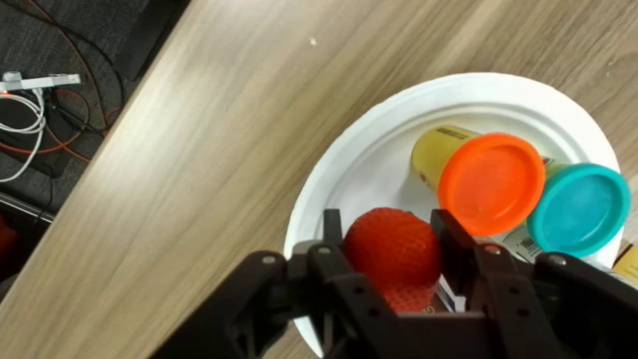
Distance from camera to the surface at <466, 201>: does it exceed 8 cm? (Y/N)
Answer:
Y.
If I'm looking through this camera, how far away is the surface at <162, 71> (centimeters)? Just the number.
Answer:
19.2
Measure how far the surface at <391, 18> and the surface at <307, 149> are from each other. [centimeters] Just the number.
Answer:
8.4
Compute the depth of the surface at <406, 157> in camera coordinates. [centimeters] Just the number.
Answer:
22.0
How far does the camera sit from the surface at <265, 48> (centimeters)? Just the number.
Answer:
19.4
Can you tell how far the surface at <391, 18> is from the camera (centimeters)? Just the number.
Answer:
19.6
